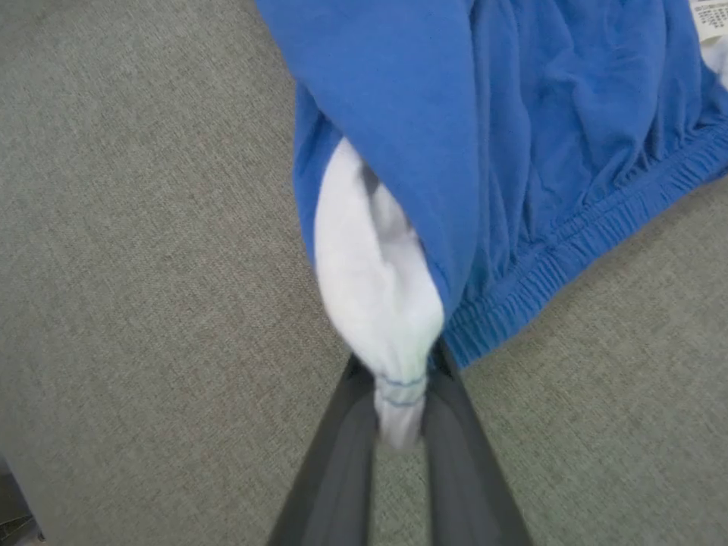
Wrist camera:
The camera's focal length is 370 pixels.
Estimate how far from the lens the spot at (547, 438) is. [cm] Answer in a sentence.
The distance from the camera to the spot at (547, 438) is 13.2 centimeters.
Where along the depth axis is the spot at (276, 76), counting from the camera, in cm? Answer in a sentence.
The spot at (276, 76) has a depth from the camera of 17.3 centimeters.
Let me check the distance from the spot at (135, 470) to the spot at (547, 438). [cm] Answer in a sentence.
Going straight from the spot at (135, 470) to the spot at (547, 438) covers 15.6 centimeters.
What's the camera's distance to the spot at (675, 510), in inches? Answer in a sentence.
The spot at (675, 510) appears at a camera distance of 4.8 inches.
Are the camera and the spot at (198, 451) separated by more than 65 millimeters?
yes
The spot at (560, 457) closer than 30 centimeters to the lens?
yes
